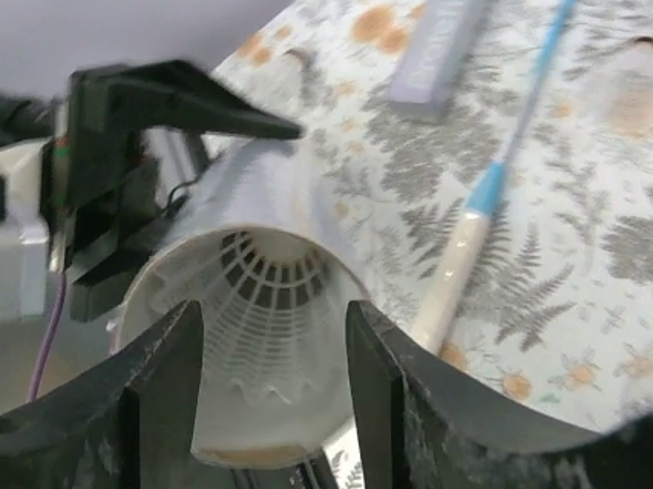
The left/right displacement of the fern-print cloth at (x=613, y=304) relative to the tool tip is 22.9 cm right.
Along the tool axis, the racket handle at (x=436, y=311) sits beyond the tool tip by 16.4 cm.
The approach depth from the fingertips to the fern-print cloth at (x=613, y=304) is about 14.3 cm.
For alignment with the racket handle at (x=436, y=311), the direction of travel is right.
